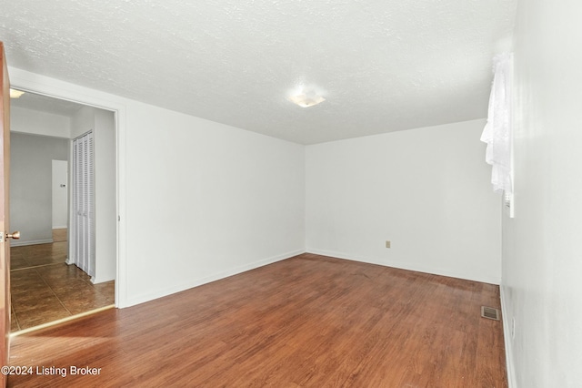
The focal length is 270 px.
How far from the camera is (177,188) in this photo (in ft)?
11.3

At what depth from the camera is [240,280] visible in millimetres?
3906

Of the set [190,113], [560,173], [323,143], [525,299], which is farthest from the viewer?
[323,143]

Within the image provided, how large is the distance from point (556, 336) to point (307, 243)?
5072 mm

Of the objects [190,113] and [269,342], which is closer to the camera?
[269,342]

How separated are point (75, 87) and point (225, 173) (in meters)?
1.97

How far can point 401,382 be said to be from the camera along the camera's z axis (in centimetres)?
181

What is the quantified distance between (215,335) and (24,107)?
4397 millimetres

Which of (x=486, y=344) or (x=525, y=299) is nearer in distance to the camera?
(x=525, y=299)

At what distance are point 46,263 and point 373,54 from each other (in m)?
5.88

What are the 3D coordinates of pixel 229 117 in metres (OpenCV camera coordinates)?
(-0.84, -1.05, 3.68)

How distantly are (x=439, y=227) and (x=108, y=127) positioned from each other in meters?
5.07

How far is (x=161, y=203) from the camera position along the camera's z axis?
10.8 ft

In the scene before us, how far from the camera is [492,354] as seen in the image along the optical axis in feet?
6.97

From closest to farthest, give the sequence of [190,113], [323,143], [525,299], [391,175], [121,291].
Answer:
[525,299] → [121,291] → [190,113] → [391,175] → [323,143]

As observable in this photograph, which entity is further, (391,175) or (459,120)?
(391,175)

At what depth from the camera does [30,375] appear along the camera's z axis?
187 cm

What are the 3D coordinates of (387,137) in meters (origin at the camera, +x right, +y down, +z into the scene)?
(1.66, -0.97, 4.62)

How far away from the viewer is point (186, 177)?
356 centimetres

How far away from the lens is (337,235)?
525 cm

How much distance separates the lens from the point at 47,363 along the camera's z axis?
78.3 inches

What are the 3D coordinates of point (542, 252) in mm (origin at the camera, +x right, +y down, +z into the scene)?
(889, 207, 952)

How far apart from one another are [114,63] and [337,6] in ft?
5.96
